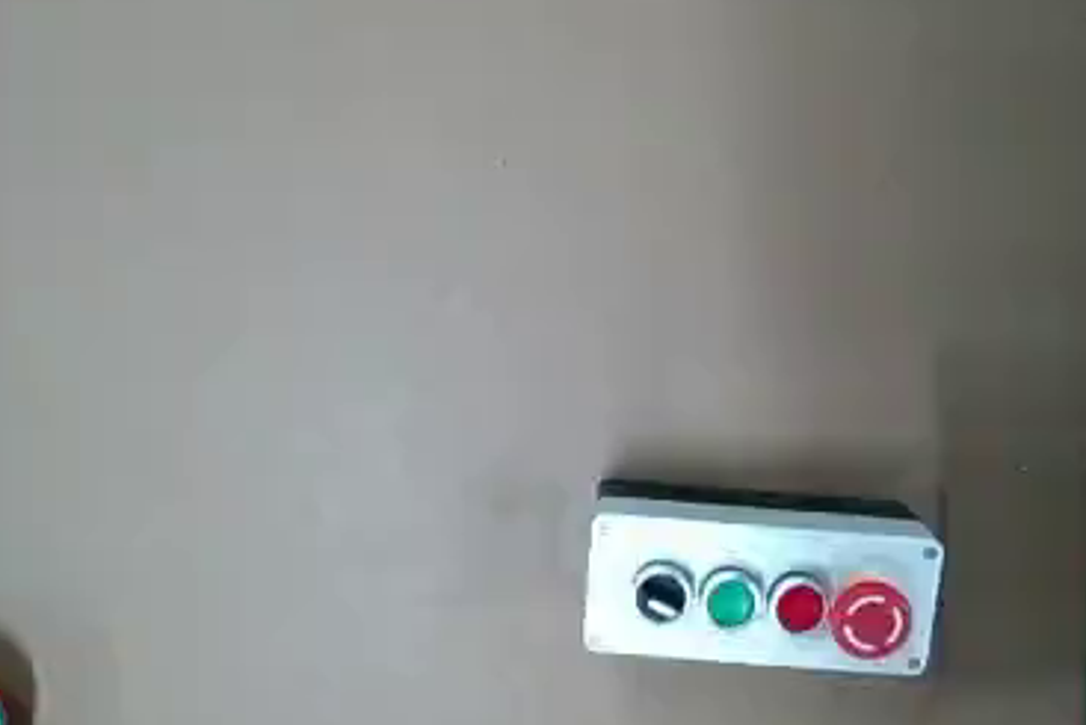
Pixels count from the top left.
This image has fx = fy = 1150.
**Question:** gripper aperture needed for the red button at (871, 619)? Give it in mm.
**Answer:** approx. 36 mm

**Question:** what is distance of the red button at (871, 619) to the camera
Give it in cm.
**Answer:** approx. 54.2 cm

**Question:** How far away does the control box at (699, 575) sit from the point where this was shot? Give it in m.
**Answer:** approx. 0.553 m

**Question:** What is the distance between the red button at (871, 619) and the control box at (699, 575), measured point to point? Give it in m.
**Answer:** approx. 0.084 m

